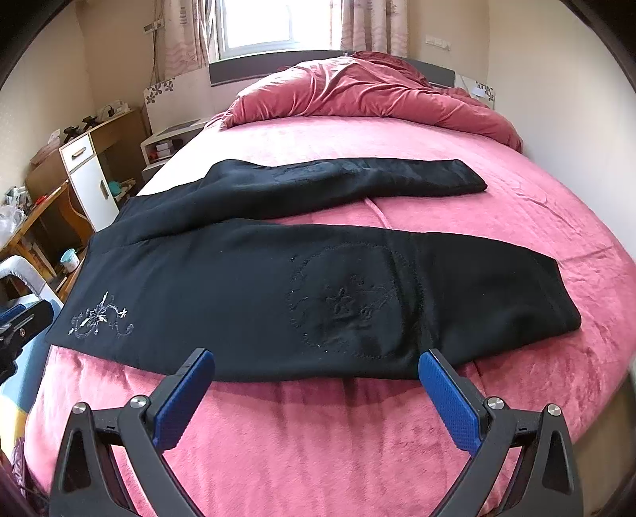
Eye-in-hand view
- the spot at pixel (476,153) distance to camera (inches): 25.5
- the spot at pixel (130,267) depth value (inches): 10.9
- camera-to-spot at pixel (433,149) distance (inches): 23.4
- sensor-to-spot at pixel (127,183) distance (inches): 55.3
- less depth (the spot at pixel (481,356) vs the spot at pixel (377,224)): spot at pixel (481,356)
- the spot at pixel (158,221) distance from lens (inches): 12.1
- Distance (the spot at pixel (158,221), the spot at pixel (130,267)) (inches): 3.2
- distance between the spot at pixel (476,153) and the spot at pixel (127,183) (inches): 87.4
